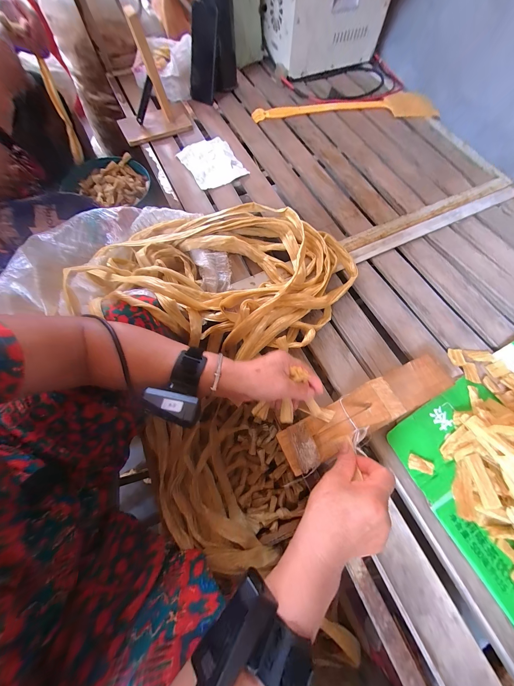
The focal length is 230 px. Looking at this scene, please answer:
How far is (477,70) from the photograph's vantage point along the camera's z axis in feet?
1.998

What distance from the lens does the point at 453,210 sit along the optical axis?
51.9 centimetres

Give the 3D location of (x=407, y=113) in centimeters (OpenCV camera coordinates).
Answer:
(42.3, -64.4, 63.5)

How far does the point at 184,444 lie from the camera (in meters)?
0.446

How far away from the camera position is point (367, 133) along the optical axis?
59.6 centimetres

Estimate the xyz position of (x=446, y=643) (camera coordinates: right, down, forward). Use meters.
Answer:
(0.213, 0.337, 0.254)

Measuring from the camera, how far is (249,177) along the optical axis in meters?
0.543

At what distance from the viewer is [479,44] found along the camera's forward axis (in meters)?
0.588

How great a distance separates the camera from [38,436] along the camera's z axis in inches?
12.58

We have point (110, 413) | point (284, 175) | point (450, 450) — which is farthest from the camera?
point (284, 175)

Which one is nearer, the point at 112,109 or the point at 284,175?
the point at 284,175

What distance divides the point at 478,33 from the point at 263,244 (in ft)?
2.667

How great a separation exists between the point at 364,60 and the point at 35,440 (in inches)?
50.06

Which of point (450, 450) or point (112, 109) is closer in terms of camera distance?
point (450, 450)

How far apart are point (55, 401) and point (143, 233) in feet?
1.125

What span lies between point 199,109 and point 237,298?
0.620m

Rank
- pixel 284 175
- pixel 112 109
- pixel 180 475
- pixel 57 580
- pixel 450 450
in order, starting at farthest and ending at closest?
pixel 112 109 > pixel 284 175 > pixel 180 475 > pixel 450 450 > pixel 57 580

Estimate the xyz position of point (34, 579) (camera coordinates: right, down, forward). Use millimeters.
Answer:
(-238, 253, 242)

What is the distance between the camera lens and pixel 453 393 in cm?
35.2

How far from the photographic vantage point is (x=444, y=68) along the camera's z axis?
0.661 meters

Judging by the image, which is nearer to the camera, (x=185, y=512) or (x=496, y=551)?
(x=496, y=551)

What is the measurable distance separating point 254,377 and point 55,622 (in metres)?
0.350

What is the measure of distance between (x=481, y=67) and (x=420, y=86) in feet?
0.535
